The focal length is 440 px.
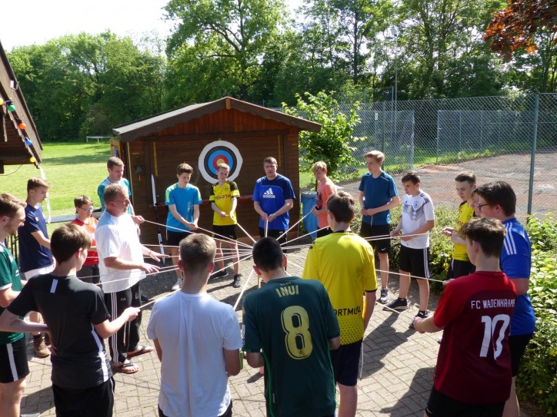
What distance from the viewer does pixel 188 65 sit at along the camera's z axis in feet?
139

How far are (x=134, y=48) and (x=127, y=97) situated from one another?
33.0 ft

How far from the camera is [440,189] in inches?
695

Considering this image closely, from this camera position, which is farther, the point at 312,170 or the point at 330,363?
the point at 312,170

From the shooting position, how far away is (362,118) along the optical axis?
18.9 metres

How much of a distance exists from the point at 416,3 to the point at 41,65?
191 feet

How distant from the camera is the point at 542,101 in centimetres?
2764

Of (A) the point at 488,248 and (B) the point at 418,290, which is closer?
(A) the point at 488,248

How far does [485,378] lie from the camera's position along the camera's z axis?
2.80m

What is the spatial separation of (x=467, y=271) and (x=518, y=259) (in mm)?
2107

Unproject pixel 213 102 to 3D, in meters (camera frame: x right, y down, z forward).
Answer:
(-1.42, -2.32, 9.56)

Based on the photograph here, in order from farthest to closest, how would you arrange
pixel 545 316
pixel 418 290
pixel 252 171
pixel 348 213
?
1. pixel 252 171
2. pixel 418 290
3. pixel 545 316
4. pixel 348 213

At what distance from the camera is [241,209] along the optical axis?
10127 millimetres

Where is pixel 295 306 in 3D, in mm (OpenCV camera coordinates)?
(102, 579, 2582)

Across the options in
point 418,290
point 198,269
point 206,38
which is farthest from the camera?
point 206,38

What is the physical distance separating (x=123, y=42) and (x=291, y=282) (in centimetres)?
7335

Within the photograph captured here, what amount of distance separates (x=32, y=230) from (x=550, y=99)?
30.1 meters

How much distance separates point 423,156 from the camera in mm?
23914

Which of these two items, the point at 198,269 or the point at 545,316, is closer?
the point at 198,269

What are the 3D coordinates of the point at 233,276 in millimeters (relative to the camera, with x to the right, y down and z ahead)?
(-855, 1302, 8373)

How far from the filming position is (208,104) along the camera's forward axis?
935 cm

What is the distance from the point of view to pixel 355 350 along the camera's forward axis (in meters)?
3.47

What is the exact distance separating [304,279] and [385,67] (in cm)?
4154
